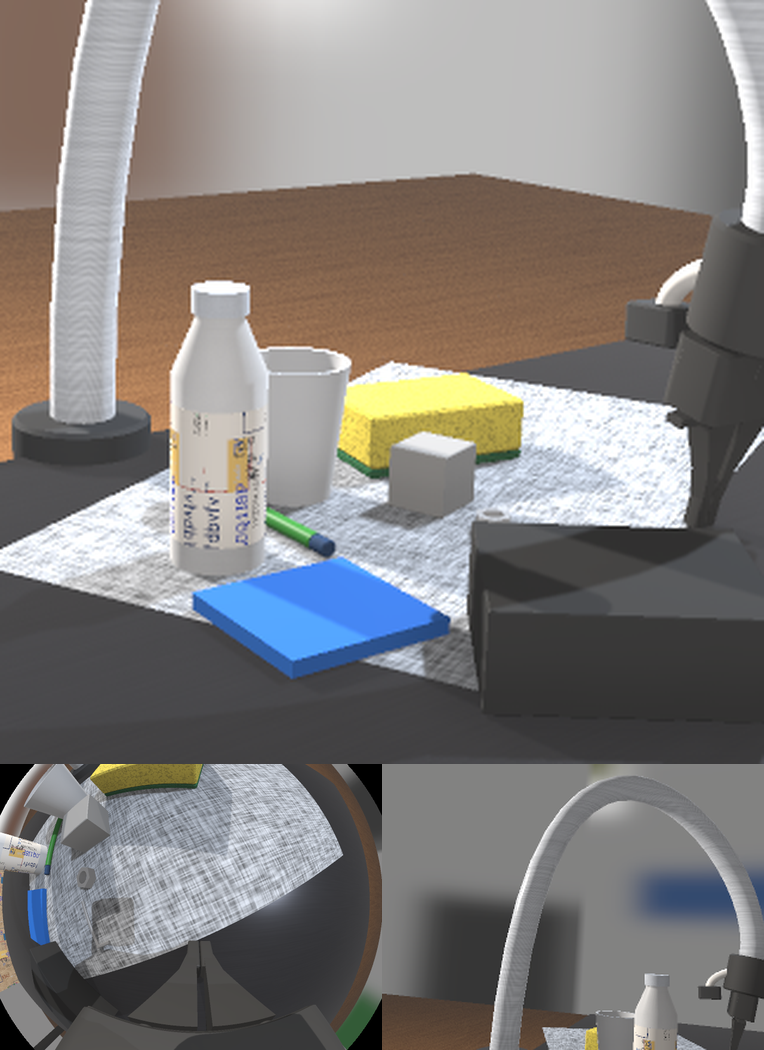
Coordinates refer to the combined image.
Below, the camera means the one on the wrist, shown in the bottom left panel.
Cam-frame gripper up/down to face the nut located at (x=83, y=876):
Up.
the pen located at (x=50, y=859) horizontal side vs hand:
Left.
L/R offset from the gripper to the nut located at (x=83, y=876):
116 millimeters to the left.
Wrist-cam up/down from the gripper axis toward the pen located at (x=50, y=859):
Up.
